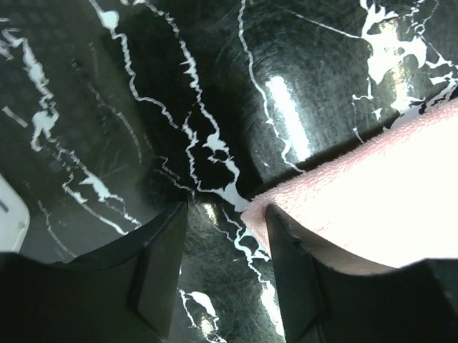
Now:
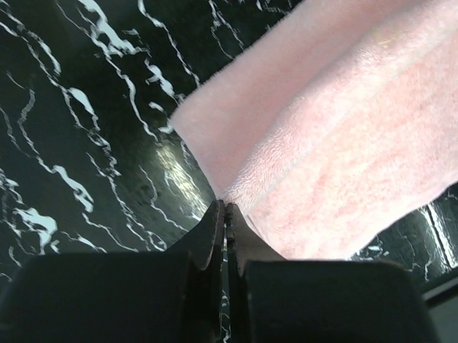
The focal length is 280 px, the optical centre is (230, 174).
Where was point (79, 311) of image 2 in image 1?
on the gripper
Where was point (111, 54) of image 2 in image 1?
[255, 259]
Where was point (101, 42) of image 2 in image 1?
[246, 246]
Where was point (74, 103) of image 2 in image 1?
[192, 306]
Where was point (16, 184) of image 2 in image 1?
out of view
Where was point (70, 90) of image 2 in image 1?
[190, 293]
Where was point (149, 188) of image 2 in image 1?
out of view
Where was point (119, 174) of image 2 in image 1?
out of view
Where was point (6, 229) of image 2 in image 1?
out of view
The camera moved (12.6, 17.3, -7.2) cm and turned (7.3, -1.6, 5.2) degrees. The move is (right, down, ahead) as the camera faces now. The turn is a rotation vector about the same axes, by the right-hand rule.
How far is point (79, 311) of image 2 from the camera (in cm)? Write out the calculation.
Same point in image 1: it moves with the camera, so can't triangulate
Depth by eye ≈ 3.0 cm
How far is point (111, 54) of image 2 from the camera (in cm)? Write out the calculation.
Same point in image 1: (255, 259)
Lens distortion: small
Without the rotation = (255, 259) rotated by (-7.3, 1.6, -5.2) degrees = (274, 297)
Parallax in y = 297 − 54 = 243 px
Pixels from centre = 297 − 174 = 123 px
Depth = (focal length × move down − pixels from centre × move ahead) / parallax = (280 × 17.3 − 123 × (-7.2)) / 243 = (4844 − (-885.6)) / 243 = 5729.6 / 243 = 23.6 cm
